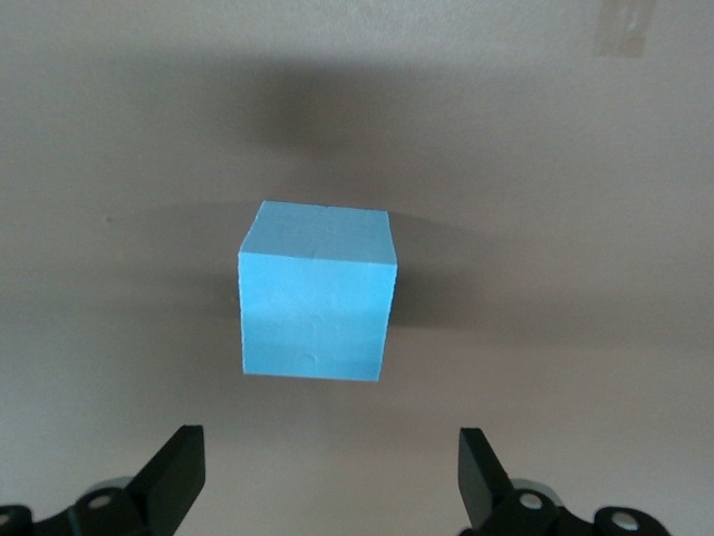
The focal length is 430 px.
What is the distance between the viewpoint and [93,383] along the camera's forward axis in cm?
27.7

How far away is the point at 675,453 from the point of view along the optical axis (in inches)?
12.70

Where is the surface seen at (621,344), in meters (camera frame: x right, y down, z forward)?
(0.166, 0.045, 0.272)

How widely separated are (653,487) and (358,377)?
302 millimetres

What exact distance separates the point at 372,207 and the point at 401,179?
2.1 centimetres

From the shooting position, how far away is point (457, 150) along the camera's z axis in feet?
0.69

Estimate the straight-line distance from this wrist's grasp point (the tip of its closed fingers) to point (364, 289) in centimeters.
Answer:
5.8

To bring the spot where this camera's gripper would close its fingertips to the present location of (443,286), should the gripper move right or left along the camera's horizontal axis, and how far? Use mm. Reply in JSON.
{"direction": "right", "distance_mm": 58}

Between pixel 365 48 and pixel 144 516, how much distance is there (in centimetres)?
18.9

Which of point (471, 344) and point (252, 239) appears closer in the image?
point (252, 239)

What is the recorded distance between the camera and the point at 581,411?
299 mm

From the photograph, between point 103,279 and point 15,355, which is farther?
point 15,355

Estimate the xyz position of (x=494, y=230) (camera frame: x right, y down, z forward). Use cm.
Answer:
(7.2, -2.3, 23.3)

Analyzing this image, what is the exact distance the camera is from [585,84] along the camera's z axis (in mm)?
198

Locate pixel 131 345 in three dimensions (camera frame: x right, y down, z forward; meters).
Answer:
(-0.141, 0.045, 0.263)

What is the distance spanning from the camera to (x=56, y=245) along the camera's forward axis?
0.756 feet

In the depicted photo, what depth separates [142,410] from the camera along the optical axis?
289 millimetres

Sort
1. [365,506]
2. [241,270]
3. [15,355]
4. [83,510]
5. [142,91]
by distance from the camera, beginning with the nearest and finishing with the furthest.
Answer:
1. [83,510]
2. [241,270]
3. [142,91]
4. [15,355]
5. [365,506]

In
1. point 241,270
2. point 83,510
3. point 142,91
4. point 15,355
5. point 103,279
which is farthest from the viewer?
point 15,355

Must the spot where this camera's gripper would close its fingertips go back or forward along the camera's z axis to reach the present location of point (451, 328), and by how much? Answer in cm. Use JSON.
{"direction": "forward", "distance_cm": 9.9}

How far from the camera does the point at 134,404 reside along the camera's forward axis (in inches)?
11.29

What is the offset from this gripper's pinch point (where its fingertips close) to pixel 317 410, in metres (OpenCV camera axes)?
(-0.019, 0.031, 0.129)

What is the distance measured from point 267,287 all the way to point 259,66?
10.0 centimetres

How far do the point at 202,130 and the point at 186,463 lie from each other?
147mm

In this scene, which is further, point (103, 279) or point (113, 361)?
point (113, 361)

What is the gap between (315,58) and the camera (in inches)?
7.53

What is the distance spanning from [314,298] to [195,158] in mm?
97
